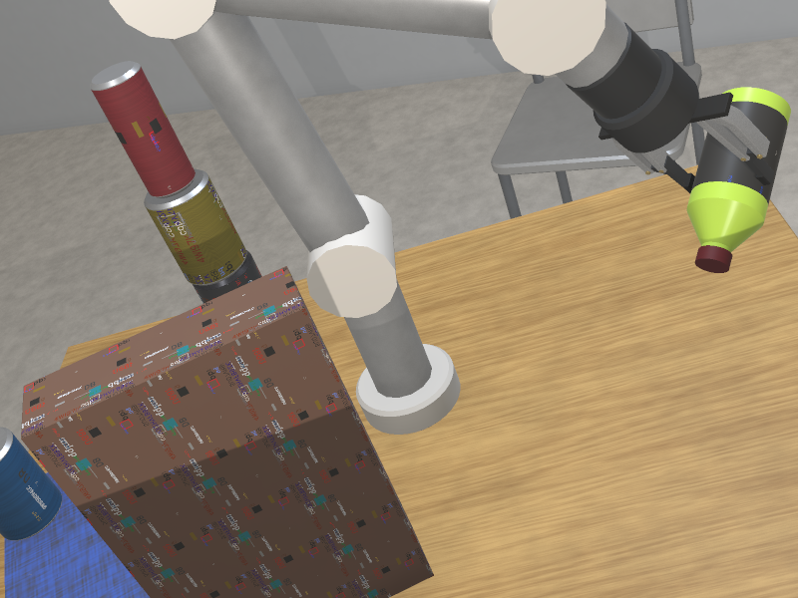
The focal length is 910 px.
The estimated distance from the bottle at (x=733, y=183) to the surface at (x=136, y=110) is 56.4 centimetres.
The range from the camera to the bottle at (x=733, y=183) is 80.5 centimetres.
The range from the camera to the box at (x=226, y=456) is 66.1 centimetres.
